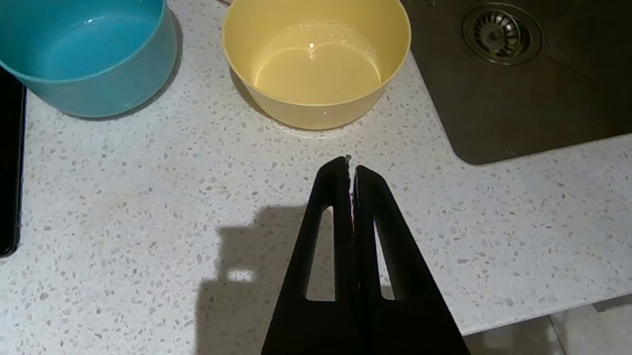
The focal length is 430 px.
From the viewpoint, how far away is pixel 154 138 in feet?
0.948

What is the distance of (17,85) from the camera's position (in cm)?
30.3

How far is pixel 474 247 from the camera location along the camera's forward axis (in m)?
0.260

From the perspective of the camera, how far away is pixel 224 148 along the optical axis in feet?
0.943

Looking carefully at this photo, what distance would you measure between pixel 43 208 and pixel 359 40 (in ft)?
0.806

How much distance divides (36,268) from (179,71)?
164 millimetres

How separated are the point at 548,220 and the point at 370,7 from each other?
0.185 meters

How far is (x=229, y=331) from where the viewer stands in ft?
0.774

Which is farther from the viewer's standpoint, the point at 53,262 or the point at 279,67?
the point at 279,67

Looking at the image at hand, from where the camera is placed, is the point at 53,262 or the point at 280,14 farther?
the point at 280,14

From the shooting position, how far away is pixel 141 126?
293mm

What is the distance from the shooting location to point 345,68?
317 mm

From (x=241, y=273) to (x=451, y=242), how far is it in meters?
0.129

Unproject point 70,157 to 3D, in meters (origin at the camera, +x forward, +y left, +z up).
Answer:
(0.281, 0.166, 0.014)

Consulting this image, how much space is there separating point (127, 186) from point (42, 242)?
60mm

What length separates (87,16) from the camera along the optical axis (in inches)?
12.59

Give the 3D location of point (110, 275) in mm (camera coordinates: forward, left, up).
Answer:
(248, 123, -59)

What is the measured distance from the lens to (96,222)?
0.859 ft

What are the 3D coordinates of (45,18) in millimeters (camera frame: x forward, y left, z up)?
(307, 198, 116)

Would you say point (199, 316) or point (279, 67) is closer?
point (199, 316)

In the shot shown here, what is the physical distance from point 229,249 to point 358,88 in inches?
5.70
